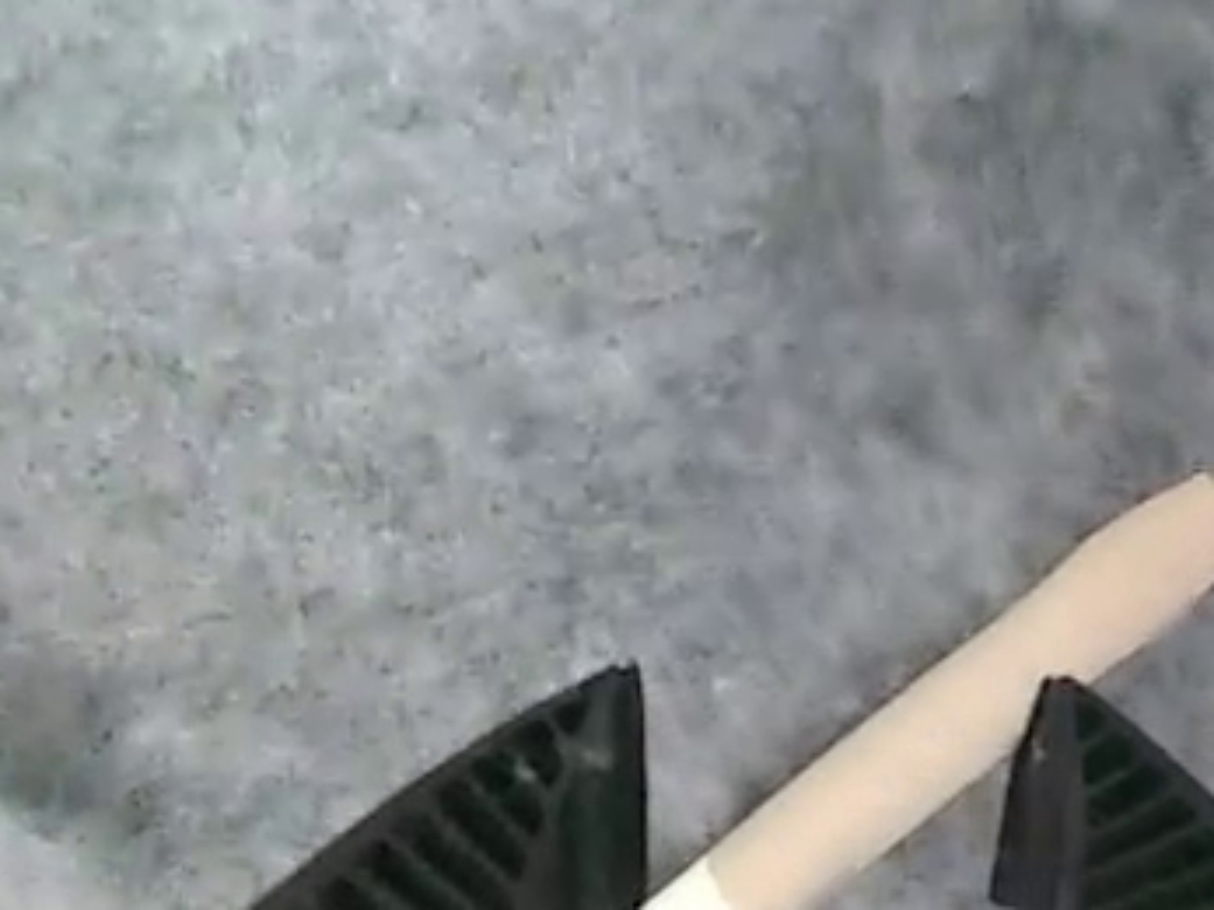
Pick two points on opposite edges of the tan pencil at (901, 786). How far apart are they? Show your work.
True span ≈ 1.1 cm
Edges: (855, 731), (927, 817)
Span in pixels = √((927 − 855)² + (817 − 731)²) = 112 px
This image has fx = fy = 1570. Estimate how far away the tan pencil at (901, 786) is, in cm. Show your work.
Distance = focal length × true span ÷ span in pixels = 1570 × 1.1 ÷ 112 = 15.4 cm
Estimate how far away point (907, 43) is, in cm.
15.3
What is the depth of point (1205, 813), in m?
0.111
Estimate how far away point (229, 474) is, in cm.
16.9
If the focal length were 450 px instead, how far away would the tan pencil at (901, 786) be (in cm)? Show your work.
Distance = focal length × true span ÷ span in pixels = 450 × 1.1 ÷ 112 = 4.4 cm
